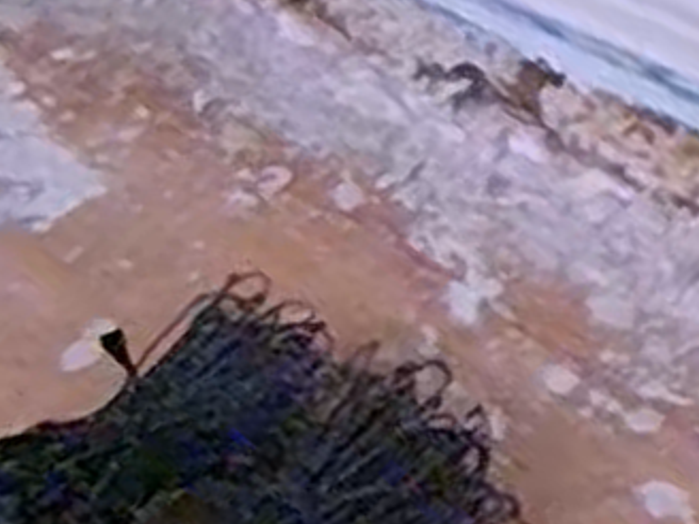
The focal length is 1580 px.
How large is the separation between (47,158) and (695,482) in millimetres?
314

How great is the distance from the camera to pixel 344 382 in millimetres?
524

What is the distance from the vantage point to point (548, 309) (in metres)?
0.60

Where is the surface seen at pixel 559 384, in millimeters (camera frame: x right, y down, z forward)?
(77, 45, 577)

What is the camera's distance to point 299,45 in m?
0.74

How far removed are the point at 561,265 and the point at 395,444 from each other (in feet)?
0.49

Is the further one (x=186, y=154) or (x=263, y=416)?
(x=186, y=154)

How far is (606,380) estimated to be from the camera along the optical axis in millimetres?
577

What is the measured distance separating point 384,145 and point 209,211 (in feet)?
0.27

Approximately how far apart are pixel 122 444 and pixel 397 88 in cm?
25.8

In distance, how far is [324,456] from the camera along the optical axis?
0.50m

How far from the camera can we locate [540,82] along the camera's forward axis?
67.8 cm

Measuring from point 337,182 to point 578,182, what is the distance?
0.10 metres

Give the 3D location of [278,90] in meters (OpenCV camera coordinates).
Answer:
(-0.032, -0.077, 0.716)

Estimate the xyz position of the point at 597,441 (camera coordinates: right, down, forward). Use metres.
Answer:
(0.089, 0.064, 0.559)

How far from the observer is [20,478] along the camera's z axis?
497mm

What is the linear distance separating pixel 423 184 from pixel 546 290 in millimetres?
81

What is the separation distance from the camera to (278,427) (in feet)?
1.68

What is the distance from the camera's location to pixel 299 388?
0.52 meters
